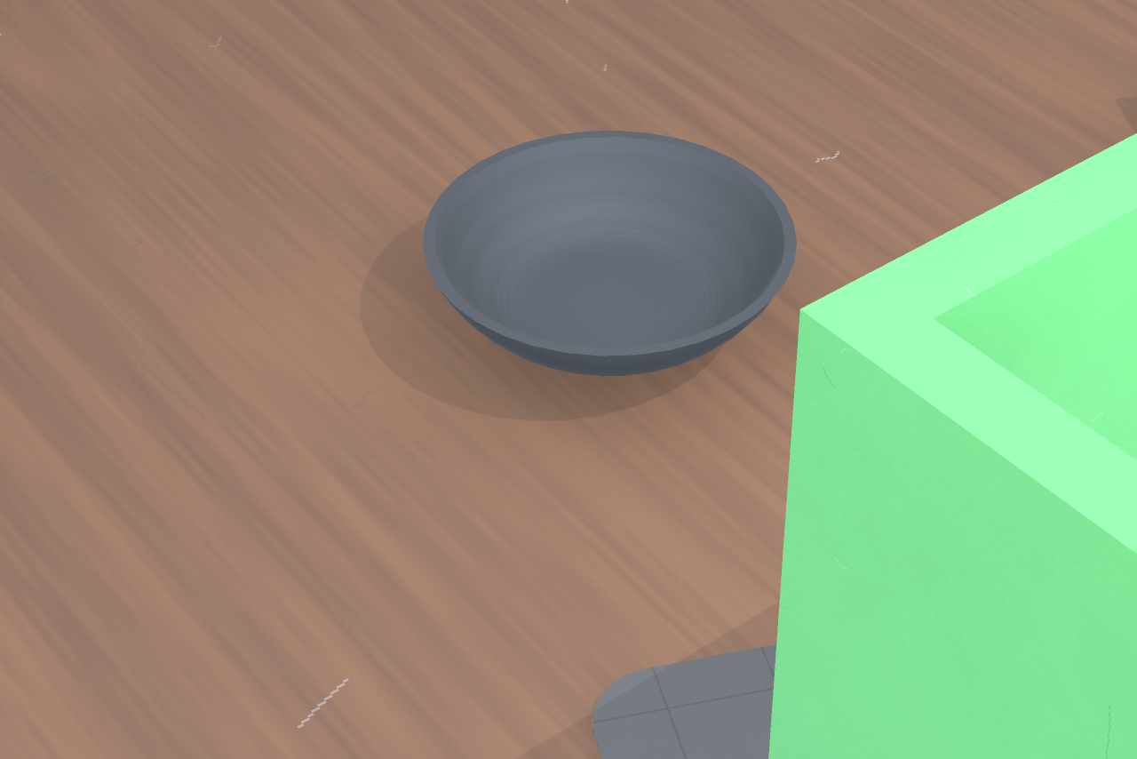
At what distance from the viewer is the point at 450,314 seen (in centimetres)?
62.9

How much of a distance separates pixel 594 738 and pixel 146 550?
11.8 centimetres

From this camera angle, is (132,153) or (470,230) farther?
(132,153)

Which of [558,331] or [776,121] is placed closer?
[558,331]

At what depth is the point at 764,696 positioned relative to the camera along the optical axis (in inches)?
20.71

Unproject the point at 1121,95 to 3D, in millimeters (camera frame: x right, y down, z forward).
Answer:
(160, -82, 704)

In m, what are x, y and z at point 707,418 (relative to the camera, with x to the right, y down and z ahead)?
(0.034, 0.009, 0.597)

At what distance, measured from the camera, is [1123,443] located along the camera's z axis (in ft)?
1.352

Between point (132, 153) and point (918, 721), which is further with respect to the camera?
point (132, 153)

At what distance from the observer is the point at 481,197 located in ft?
2.085

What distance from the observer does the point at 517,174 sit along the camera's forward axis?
64.2 cm

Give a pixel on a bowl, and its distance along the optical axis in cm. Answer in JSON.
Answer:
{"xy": [609, 250], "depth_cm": 64.3}

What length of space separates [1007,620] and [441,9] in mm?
435

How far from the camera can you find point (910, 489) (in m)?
0.352

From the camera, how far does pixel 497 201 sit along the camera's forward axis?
2.096 ft

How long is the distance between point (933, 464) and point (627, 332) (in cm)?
27.5

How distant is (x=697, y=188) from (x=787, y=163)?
0.047 m

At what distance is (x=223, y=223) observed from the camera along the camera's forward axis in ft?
2.165
